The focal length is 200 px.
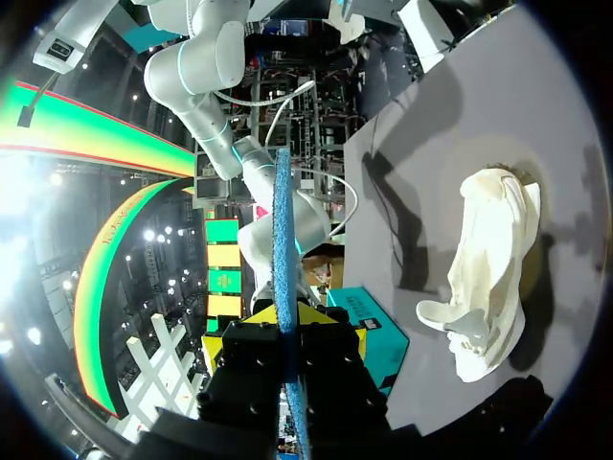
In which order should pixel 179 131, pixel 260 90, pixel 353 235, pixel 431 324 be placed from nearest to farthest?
pixel 431 324
pixel 353 235
pixel 260 90
pixel 179 131

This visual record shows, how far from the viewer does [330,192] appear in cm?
256.1

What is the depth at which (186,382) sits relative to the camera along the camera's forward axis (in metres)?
4.073

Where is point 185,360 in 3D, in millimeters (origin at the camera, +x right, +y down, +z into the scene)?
(-3607, 4173, 4674)

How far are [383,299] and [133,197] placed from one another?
222.86 inches

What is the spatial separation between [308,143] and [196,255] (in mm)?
6240

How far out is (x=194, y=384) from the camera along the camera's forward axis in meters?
4.539

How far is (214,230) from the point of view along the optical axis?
6.922 m

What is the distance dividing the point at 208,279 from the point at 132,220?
4000 millimetres

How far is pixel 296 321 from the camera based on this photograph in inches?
3.35

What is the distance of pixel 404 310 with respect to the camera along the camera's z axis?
1.439 feet

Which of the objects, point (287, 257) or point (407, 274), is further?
point (407, 274)

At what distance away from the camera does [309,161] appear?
2.261 m

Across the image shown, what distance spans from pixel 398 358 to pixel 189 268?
736.0cm

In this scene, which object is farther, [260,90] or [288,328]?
[260,90]

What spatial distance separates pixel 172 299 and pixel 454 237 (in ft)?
23.202

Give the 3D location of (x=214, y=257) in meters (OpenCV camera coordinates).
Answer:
(-3.143, 1.039, 7.004)

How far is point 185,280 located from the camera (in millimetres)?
6127

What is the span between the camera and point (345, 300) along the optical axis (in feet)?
2.104

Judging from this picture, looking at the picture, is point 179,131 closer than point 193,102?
No

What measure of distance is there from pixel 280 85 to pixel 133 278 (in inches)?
213.03

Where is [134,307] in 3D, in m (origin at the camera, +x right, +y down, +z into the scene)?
(-4.278, 2.027, 3.681)

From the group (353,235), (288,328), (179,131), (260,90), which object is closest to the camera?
(288,328)
